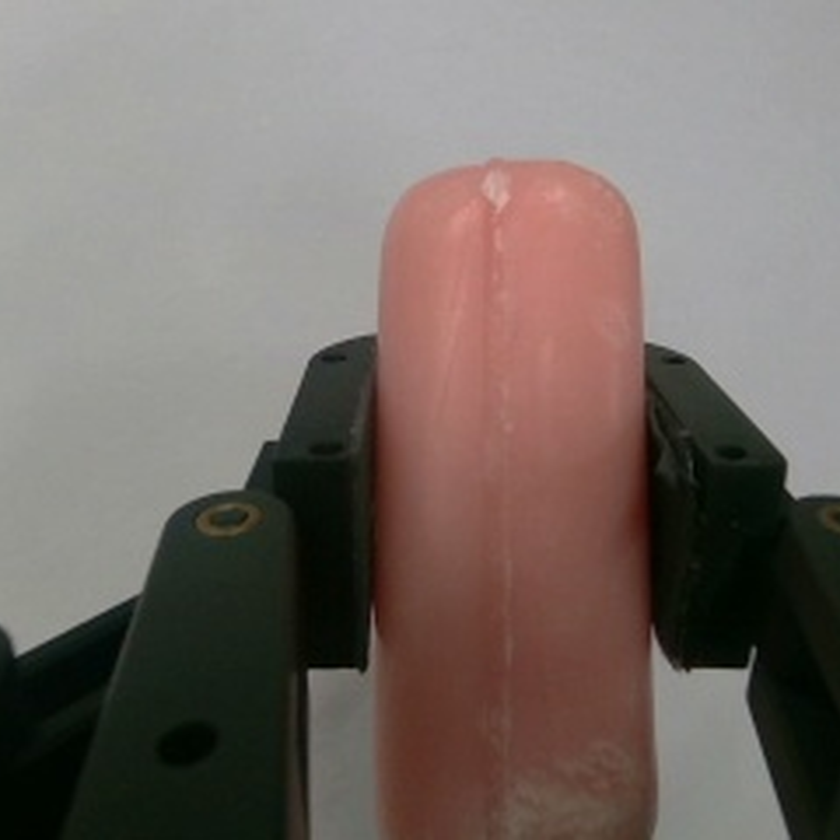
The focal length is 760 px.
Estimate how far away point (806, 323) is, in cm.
19.2
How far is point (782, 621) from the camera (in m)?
0.075
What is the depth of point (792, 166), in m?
0.203
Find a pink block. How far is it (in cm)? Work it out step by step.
Position in the image: (512, 505)
Edges: (379, 504), (645, 497)
Apparent size = sqrt((645 - 379)**2 + (504 - 497)**2) = 266 px
Actual size ~ 2.9 cm
Depth = focal length * actual size / apparent size = 760 * 2.9 / 266 = 8.3 cm
